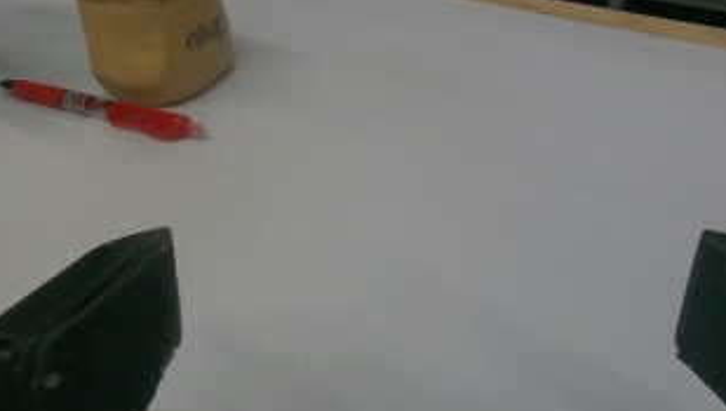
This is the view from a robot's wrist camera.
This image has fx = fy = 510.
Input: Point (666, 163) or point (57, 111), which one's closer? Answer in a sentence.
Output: Between point (57, 111) and point (666, 163), the one that comes first in depth is point (666, 163).
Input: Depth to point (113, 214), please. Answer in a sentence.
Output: The scene depth at point (113, 214) is 22.8 cm.
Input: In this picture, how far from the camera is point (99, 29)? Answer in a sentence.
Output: The camera sees point (99, 29) at a depth of 27.7 cm.
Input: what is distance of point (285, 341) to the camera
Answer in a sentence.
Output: The image puts point (285, 341) at a depth of 17.4 cm.
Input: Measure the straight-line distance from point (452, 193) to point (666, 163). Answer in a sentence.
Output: Taking depth into account, point (452, 193) and point (666, 163) are 10.8 cm apart.
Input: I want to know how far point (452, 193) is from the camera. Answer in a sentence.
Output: The distance from the camera to point (452, 193) comes out to 23.1 cm.
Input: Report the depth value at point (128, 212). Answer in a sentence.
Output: Point (128, 212) lies at roughly 22.9 cm from the camera.
